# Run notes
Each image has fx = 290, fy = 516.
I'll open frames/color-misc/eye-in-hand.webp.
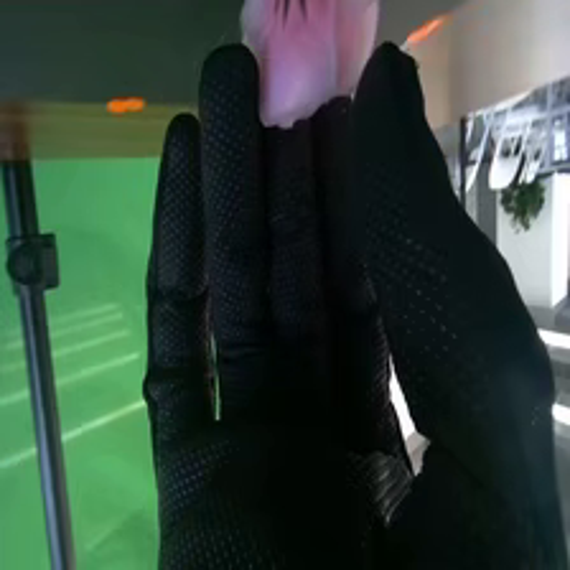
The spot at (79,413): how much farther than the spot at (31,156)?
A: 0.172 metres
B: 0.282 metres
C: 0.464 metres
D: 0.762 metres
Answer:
D
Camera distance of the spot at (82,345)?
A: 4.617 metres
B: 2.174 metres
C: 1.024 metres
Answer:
C
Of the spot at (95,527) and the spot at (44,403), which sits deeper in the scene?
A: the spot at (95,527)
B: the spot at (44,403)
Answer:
A
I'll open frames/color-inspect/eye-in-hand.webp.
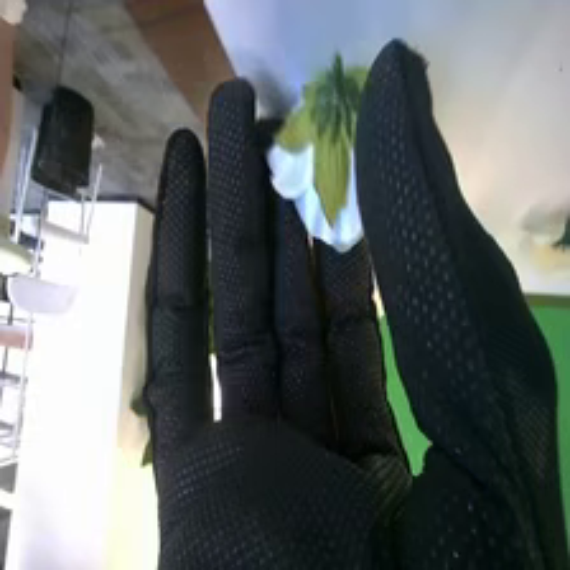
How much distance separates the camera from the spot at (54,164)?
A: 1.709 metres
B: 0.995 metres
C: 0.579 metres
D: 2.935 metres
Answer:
A
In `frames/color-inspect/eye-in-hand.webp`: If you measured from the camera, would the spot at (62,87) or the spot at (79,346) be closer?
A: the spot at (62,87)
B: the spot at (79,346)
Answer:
A
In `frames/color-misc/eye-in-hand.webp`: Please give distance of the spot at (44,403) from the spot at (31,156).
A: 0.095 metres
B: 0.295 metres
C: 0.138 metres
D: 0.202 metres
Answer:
C
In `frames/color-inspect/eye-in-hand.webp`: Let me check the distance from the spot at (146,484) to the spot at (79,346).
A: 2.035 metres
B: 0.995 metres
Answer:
B
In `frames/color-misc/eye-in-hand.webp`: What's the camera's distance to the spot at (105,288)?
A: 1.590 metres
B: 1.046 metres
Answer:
B
